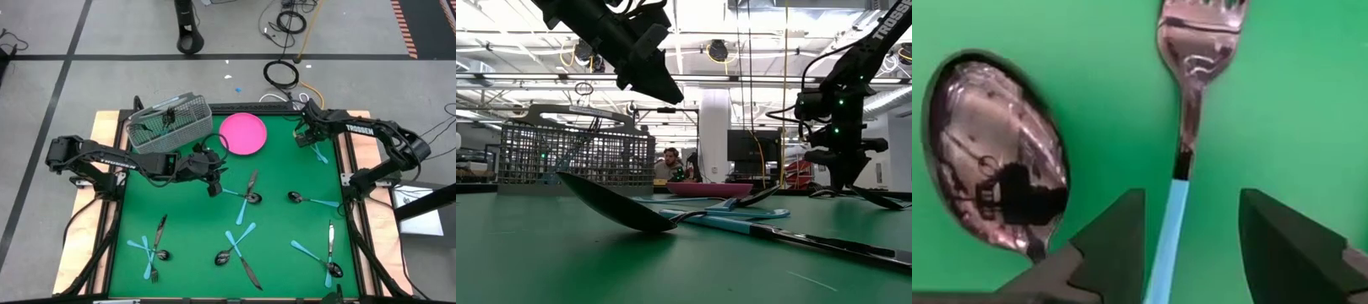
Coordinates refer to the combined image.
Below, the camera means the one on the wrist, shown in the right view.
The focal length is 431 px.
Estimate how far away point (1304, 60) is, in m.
0.137
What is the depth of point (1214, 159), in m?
0.132
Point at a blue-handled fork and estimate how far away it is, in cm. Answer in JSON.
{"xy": [1197, 35], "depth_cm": 12.6}
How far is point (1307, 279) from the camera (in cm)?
6.9
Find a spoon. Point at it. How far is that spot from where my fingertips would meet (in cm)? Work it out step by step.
Where the fingertips would meet: pixel (1194, 202), depth ~ 10.9 cm
Spoon: pixel (993, 154), depth ~ 10.5 cm
Forward = object depth - fingertip depth = 10.5 - 10.9 = -0.4 cm
Right of the fingertips ~ -5.0 cm
Down from the fingertips ~ -1.3 cm
Distance = sqrt(forward**2 + right**2 + down**2) = sqrt((-0.4)**2 + (-5.0)**2 + (-1.3)**2) = 5.2 cm
